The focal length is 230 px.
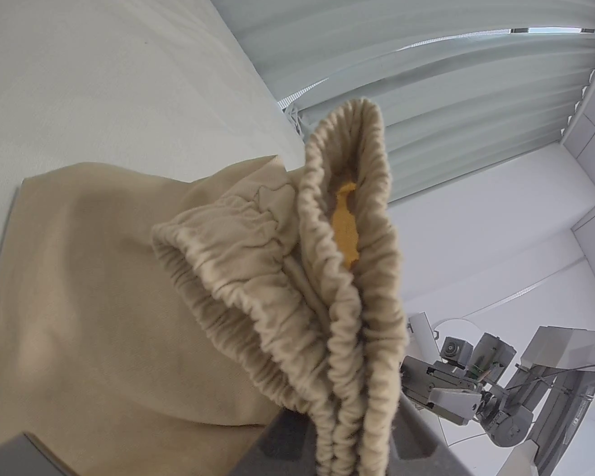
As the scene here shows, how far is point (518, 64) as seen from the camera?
0.838 metres

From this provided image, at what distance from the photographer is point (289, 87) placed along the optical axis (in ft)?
3.535

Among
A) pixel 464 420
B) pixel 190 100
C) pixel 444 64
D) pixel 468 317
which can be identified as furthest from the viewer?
pixel 468 317

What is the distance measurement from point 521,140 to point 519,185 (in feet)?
1.433

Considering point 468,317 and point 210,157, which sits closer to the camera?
point 210,157

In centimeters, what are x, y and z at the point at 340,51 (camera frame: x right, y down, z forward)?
(16.5, -87.9, 92.3)

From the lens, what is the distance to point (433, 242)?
6.136ft

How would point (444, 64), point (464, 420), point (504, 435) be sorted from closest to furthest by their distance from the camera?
1. point (464, 420)
2. point (504, 435)
3. point (444, 64)

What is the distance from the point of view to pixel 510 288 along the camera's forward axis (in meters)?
1.851

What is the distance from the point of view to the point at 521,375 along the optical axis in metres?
0.210

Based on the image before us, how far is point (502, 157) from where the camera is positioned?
1632mm

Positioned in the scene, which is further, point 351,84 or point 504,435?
point 351,84

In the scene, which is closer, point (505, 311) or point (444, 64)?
point (444, 64)

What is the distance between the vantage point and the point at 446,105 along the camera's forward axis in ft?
3.867

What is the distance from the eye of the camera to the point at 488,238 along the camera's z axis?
65.79 inches

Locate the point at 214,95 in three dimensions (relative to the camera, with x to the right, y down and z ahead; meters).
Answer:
(-0.183, -0.298, 0.452)

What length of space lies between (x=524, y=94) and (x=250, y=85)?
1.859m

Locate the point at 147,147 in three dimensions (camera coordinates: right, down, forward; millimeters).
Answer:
(-173, -101, 241)

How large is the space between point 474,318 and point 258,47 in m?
2.874

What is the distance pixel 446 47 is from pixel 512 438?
153.1 cm

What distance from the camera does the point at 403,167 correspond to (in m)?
1.685

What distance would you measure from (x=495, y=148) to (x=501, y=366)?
86.81 inches

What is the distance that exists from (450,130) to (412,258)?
1111mm
